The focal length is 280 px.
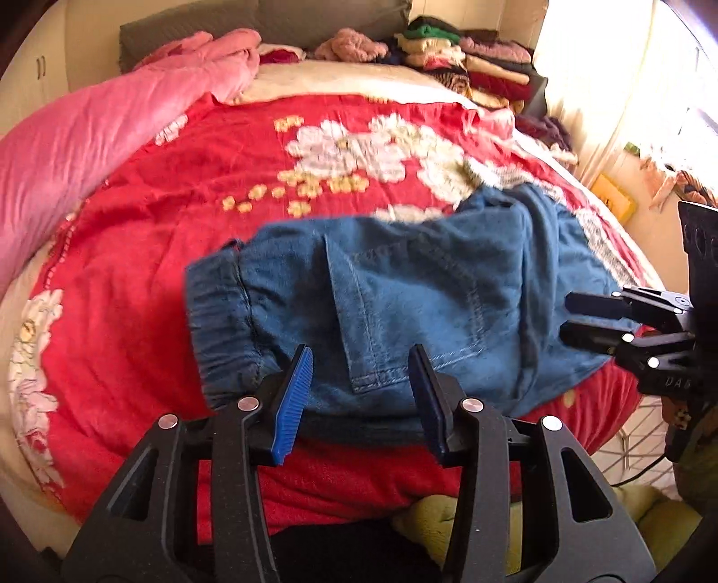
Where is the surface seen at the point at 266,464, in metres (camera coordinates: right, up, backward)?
(-0.025, -0.048, -0.061)

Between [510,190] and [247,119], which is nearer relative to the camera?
[510,190]

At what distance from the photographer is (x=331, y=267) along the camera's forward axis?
5.77 inches

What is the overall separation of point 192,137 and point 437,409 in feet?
1.641

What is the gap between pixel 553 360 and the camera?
0.175 m

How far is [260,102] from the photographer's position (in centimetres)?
45.4

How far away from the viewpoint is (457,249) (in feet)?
0.637

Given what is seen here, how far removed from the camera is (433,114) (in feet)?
1.541

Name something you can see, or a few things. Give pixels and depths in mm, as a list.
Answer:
- red bedspread (157, 215): 239 mm
- pants (404, 305): 163 mm

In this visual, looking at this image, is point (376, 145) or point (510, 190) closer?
point (510, 190)

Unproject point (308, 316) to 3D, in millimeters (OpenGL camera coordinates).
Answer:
(-25, -16, -138)

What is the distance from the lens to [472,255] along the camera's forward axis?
19.4 cm

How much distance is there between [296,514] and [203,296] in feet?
0.423

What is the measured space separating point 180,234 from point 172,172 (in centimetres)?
11.8

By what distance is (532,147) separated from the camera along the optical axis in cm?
57.5

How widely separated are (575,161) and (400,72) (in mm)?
1121

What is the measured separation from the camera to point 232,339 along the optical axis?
123mm

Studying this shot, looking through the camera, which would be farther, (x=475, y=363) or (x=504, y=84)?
(x=504, y=84)
